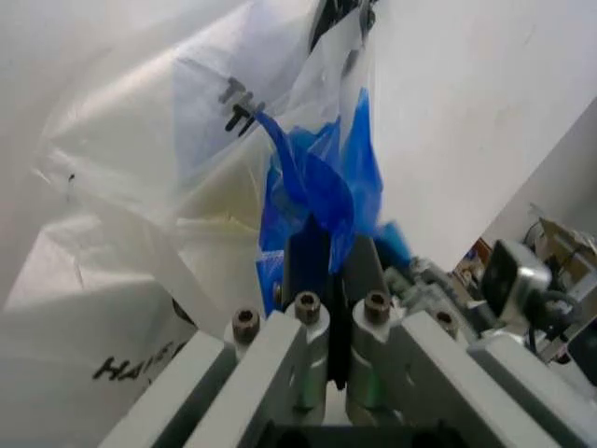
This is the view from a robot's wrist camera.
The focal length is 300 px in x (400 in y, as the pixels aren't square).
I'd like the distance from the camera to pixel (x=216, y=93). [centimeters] Pixel (x=216, y=93) sits about 22.1 cm away.
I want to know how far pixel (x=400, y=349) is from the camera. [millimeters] Around 75 mm.
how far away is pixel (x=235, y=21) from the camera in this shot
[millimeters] It's roughly 215 mm from the lens.
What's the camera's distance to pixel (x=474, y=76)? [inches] Roughly 14.8 in from the viewpoint.
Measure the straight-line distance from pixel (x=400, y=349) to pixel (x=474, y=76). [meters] Looks like 0.399 m.
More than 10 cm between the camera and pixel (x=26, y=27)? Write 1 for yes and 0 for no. 1
